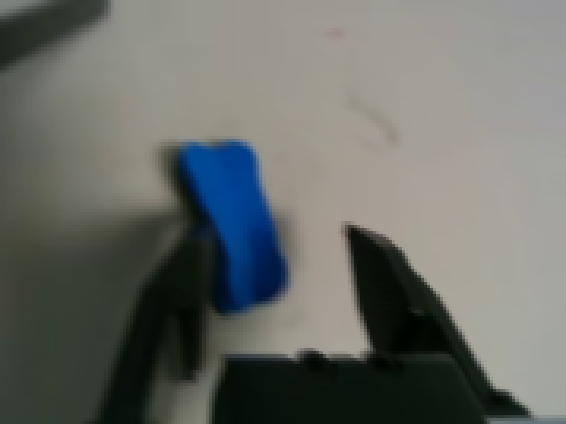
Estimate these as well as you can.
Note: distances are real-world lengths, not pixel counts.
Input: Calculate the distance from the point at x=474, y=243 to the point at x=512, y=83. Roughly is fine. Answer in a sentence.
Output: The vector from the point at x=474, y=243 to the point at x=512, y=83 has a length of 125 mm.
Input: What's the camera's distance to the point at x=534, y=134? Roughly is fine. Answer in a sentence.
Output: From where the picture was taken, the point at x=534, y=134 is about 244 mm away.
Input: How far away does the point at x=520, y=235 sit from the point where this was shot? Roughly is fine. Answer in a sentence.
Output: Along the camera's viewing axis, the point at x=520, y=235 is 227 mm out.
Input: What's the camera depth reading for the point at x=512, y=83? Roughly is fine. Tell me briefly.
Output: The point at x=512, y=83 is at a depth of 246 mm.
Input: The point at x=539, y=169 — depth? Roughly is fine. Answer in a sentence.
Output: The point at x=539, y=169 has a depth from the camera of 241 mm.
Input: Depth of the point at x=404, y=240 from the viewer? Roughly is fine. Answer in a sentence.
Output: The estimated depth of the point at x=404, y=240 from the camera is 197 mm.
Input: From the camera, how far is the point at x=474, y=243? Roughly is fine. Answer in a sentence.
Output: In this image, the depth of the point at x=474, y=243 is roughly 214 mm.
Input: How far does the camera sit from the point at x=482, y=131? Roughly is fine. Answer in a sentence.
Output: In camera coordinates, the point at x=482, y=131 has a depth of 230 mm.
